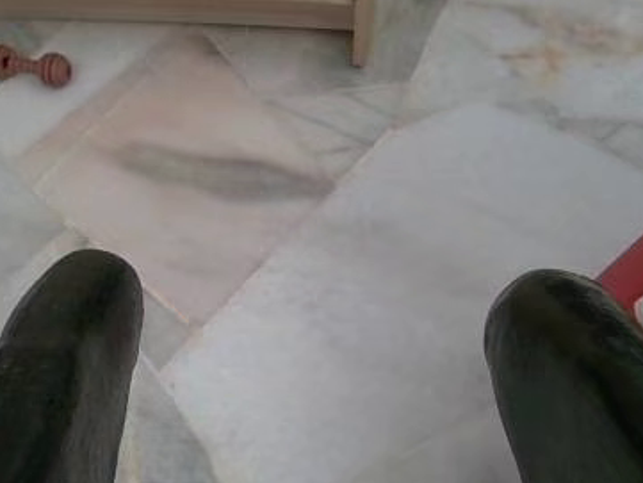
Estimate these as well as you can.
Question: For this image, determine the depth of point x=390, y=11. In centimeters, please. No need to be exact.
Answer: 92 cm

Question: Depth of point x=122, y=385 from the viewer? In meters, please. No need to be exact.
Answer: 0.10 m

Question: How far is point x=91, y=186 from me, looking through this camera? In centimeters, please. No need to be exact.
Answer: 78 cm

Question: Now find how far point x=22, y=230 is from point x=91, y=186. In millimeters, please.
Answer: 89 mm

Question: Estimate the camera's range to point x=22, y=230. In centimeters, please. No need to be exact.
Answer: 75 cm

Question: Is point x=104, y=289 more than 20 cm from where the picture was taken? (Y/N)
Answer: N

